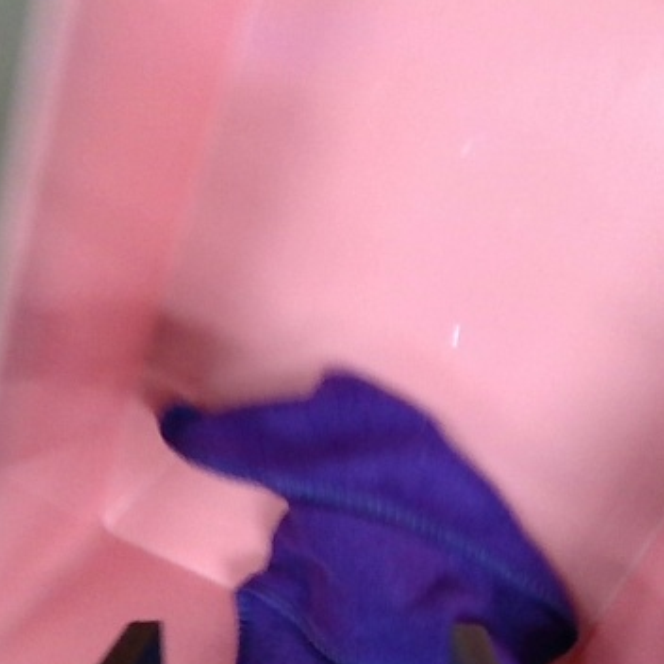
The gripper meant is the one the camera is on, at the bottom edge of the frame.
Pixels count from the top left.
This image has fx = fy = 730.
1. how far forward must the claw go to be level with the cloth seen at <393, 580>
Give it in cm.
10.9 cm
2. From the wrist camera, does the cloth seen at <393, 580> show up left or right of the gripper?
right
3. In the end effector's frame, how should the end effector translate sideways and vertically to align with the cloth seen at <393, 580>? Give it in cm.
right by 2.5 cm / down by 2.3 cm
